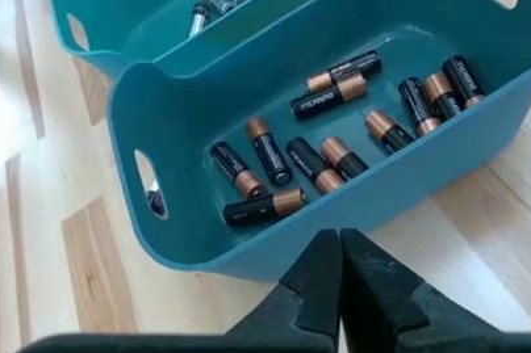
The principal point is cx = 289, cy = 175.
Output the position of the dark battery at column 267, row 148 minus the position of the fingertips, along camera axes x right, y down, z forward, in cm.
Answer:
(-2.6, -3.5, 15.5)
